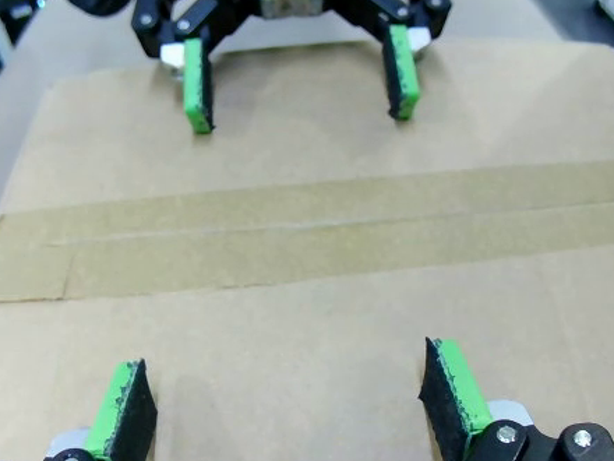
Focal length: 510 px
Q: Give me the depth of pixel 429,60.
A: Around 0.249 m
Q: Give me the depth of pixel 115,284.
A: Around 0.175 m
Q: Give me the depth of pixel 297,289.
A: Around 0.171 m
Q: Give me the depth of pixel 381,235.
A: Around 0.185 m
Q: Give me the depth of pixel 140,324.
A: Around 0.165 m
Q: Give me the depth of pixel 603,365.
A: Around 0.138 m
